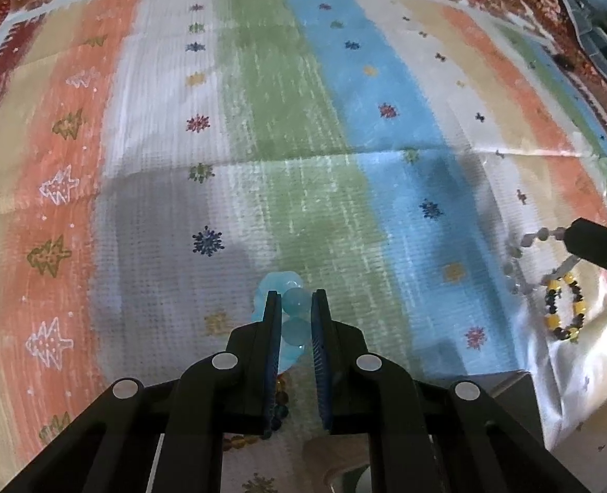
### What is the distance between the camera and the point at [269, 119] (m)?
roughly 0.28 metres

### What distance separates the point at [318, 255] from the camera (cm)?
roughly 24 centimetres

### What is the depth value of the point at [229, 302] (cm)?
roughly 22 centimetres

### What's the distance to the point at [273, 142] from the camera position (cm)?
roughly 27 centimetres

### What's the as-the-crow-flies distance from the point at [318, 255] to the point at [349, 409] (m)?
roughly 0.18 metres

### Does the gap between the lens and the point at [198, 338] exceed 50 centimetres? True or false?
false

